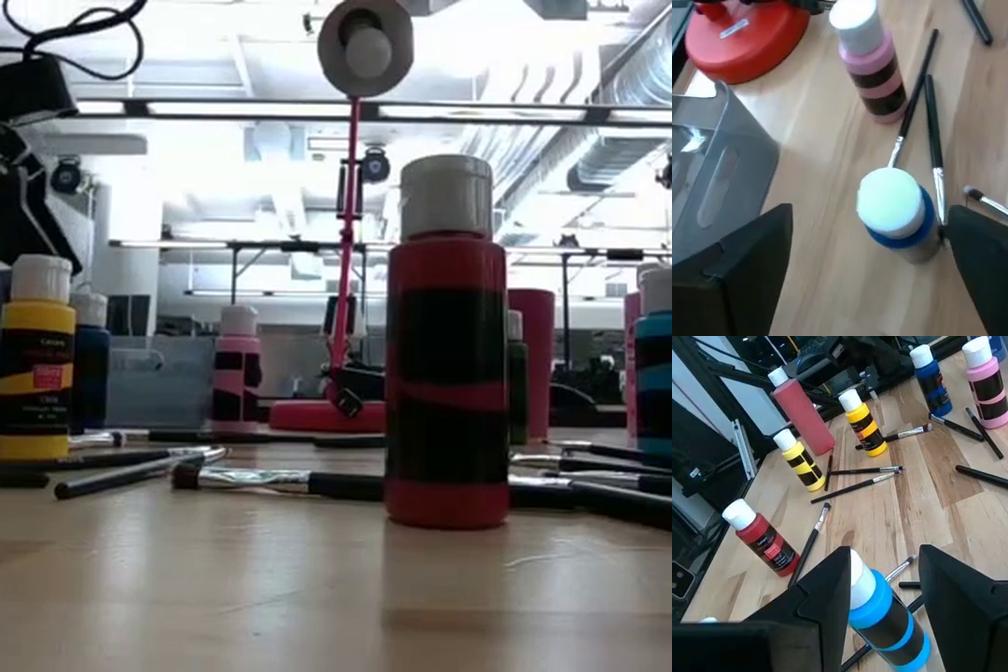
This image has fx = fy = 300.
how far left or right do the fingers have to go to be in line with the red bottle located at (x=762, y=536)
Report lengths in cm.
left: 11.6cm

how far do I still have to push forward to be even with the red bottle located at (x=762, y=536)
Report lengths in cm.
~19.3cm

